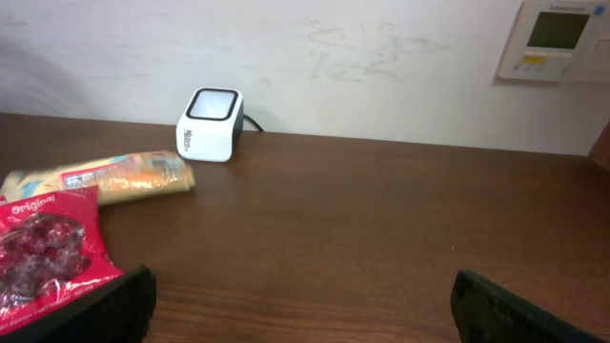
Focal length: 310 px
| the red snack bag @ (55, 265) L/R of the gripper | Left. |
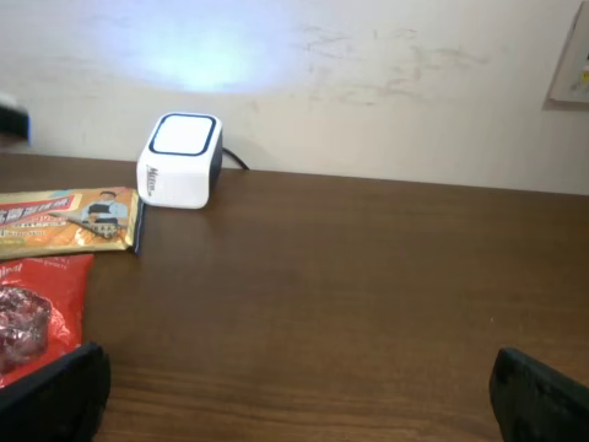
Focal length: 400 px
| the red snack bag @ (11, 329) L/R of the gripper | Left. |
